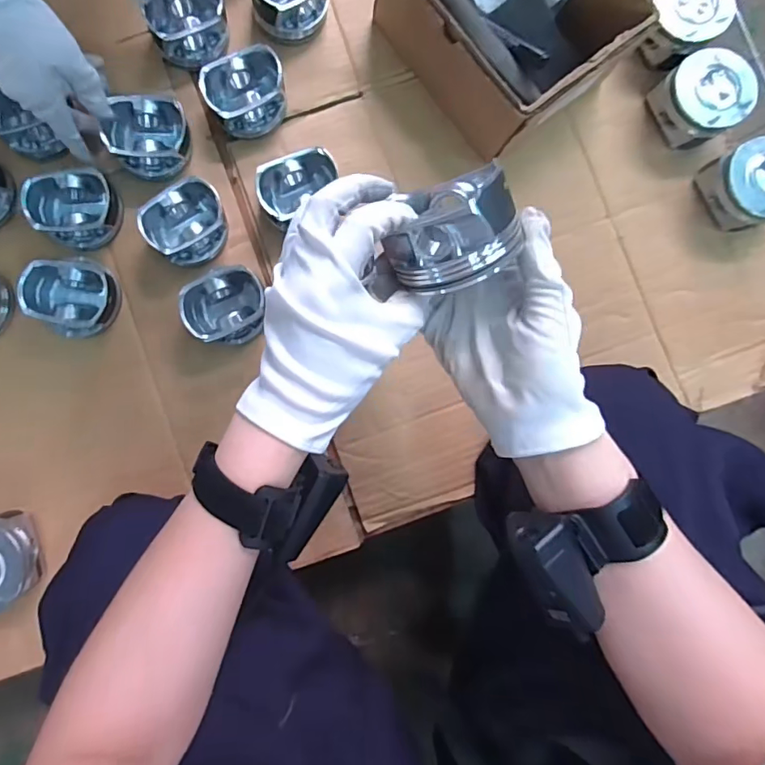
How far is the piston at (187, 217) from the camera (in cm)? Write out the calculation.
Endpoints: (137, 223), (227, 223)
Real size: about 8.6 cm
Apparent size = 227 - 137 = 90 px
Focal length: about 500 px
Distance = focal length * real size / apparent size = 500 * 8.6 / 90 = 47.8 cm
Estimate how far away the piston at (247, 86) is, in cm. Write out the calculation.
Endpoints: (249, 46), (249, 140)
Real size: about 9.1 cm
Apparent size = 140 - 46 = 94 px
Distance = focal length * real size / apparent size = 500 * 9.1 / 94 = 48.4 cm
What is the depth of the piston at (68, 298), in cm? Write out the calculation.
Endpoints: (16, 298), (120, 298)
Real size: about 9.7 cm
Apparent size = 120 - 16 = 104 px
Distance = focal length * real size / apparent size = 500 * 9.7 / 104 = 46.6 cm
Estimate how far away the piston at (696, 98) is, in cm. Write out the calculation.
Endpoints: (654, 123), (753, 68)
Real size: about 10.9 cm
Apparent size = sqrt((753 - 654)^2 + (123 - 68)^2) = 113 px
Distance = focal length * real size / apparent size = 500 * 10.9 / 113 = 48.2 cm
